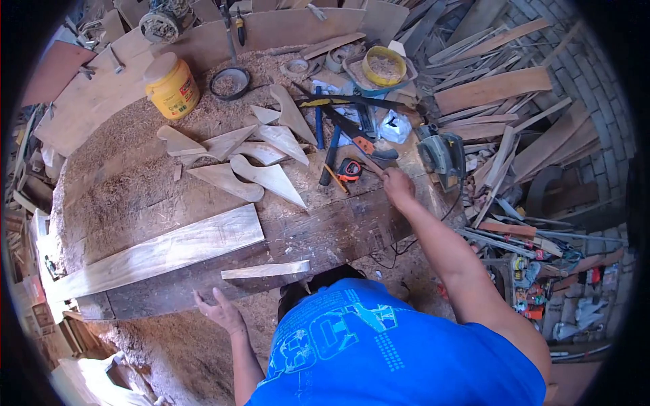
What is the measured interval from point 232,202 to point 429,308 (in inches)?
63.89

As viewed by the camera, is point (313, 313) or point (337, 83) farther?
point (337, 83)

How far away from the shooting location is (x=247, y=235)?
0.53 metres

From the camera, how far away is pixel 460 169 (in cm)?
60.0

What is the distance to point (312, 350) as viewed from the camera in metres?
0.24

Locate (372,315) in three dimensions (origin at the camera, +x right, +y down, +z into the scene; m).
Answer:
(0.067, 0.154, 0.259)

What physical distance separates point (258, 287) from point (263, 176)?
1.042 feet

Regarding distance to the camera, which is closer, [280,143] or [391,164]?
[280,143]

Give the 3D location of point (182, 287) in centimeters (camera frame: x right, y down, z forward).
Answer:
(-43.2, 24.9, 48.8)

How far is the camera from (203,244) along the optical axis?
498 millimetres

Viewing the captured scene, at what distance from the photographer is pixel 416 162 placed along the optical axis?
28.12 inches

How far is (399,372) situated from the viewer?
15.1 cm

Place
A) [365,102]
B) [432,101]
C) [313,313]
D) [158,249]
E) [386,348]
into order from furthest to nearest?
[432,101]
[365,102]
[158,249]
[313,313]
[386,348]

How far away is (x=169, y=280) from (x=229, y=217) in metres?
0.30

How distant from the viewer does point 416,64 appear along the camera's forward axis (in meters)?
1.84

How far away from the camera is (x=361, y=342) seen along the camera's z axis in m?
0.21

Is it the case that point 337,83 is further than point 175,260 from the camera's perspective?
Yes

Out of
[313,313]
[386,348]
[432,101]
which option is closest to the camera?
[386,348]

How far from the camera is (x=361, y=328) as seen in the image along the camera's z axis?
0.24m

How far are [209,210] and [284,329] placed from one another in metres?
0.41

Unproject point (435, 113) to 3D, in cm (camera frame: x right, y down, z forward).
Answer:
(106.8, -89.2, 165.9)

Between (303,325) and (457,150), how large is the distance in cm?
68.1

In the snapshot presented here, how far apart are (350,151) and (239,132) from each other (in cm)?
34.7
